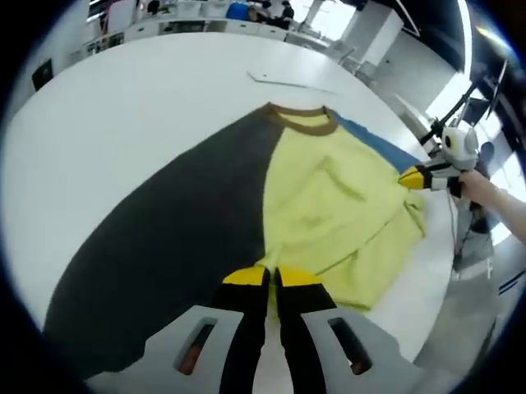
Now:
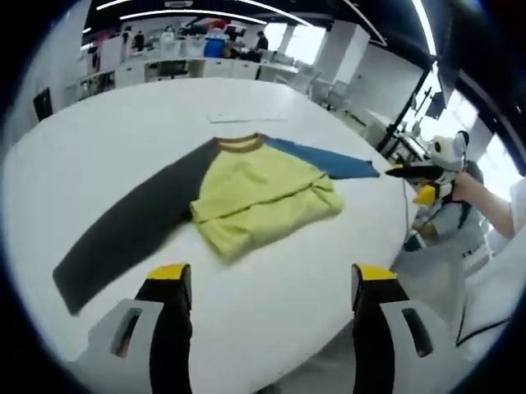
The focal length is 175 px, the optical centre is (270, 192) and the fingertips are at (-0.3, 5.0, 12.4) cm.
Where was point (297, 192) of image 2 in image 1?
[396, 215]
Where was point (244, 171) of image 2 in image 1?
[327, 170]
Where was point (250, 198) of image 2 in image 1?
[353, 234]
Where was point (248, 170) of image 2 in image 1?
[335, 171]
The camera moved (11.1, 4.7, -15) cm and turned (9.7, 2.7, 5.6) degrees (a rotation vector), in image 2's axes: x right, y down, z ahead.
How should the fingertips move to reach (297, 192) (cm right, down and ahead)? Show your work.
In image 1: (396, 215)
Lens distortion: too large to triangulate
Estimated depth ≈ 34.4 cm
Right of the camera ≈ 5.5 cm
Down from the camera ≈ 0.0 cm
From the fingertips = (right, down, depth) − fingertips = (5.5, 0.0, 34.4) − (-0.3, 5.0, 12.4) = (5.8, -5.0, 22.0) cm
Between the fingers? no
